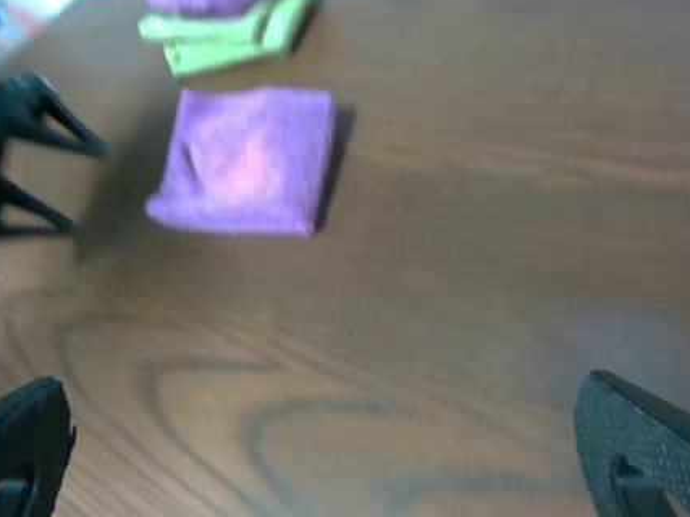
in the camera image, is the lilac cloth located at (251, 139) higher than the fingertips Yes
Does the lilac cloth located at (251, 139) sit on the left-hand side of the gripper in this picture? Yes
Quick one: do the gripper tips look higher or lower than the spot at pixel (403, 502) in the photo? Higher
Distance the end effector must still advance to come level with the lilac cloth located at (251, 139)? Approximately 13.8 inches
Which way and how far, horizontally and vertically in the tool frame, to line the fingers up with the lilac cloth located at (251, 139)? 2.1 inches to the left / 1.8 inches down
